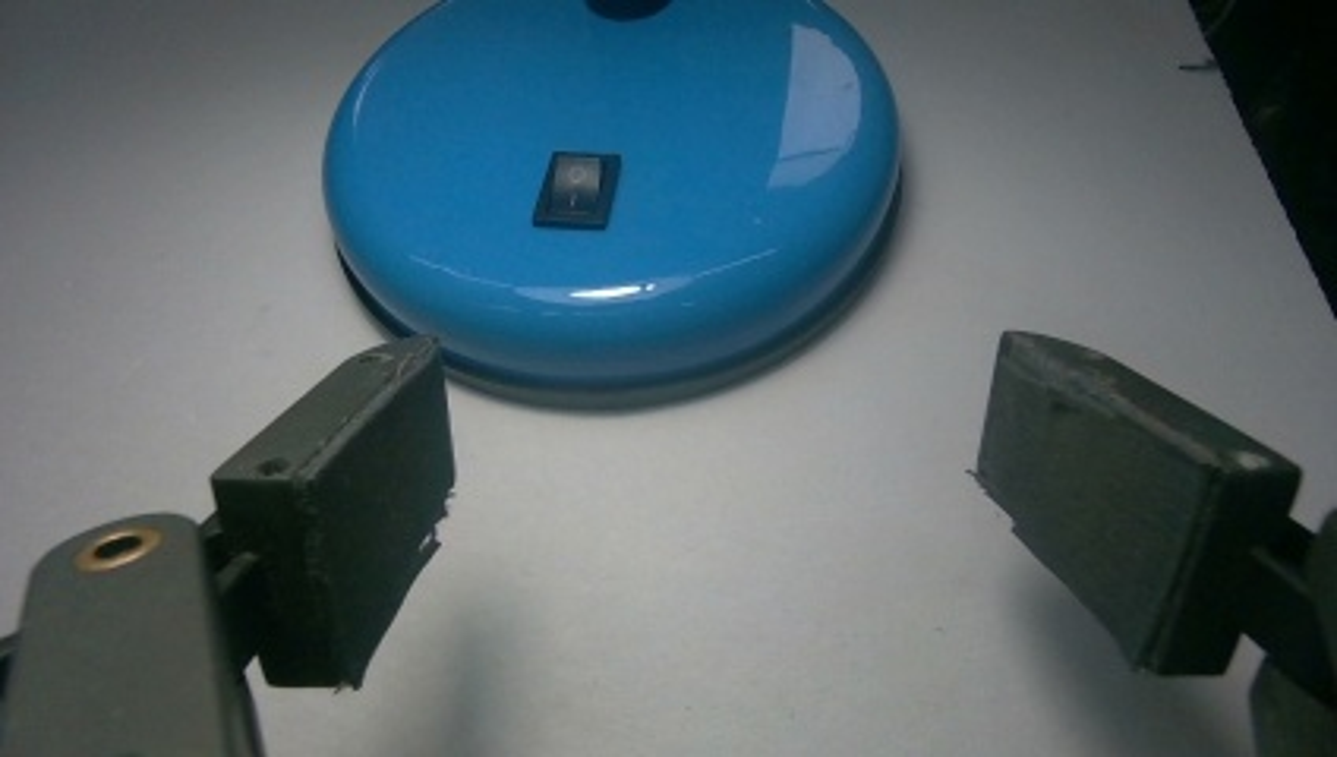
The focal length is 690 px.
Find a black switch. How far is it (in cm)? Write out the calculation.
Location: (575, 187)
Endpoints: (544, 186), (613, 195)
Apparent size = √((613 − 544)² + (195 − 186)²) = 70 px
Physical size ≈ 1.4 cm
Depth = focal length × physical size ÷ apparent size = 690 × 1.4 ÷ 70 = 13.8 cm
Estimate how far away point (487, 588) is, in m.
0.123
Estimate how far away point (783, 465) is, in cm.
13.4
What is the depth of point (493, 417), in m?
0.142
